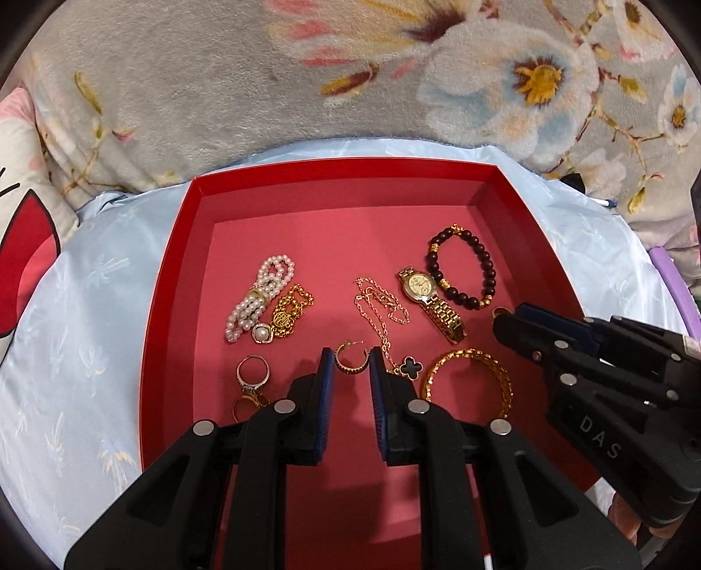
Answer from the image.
- Depth of the red tray at <168, 280> from the viewer (cm)?
- About 12.7cm
- What's the distance to the spot at <150, 423> from the camera position (cm)?
- About 8.5cm
- Pick the nearer of the spot at <132, 233> and the spot at <147, 187>.
- The spot at <132, 233>
- Let me know whether the spot at <467, 293> is farther from the camera than 40cm. (yes/no)
- No
- closer one? the spot at <545, 401> / the spot at <222, 206>
- The spot at <545, 401>
- Tell me the distance from the camera to the spot at <171, 205>. Measure in cm.
- About 22.6cm
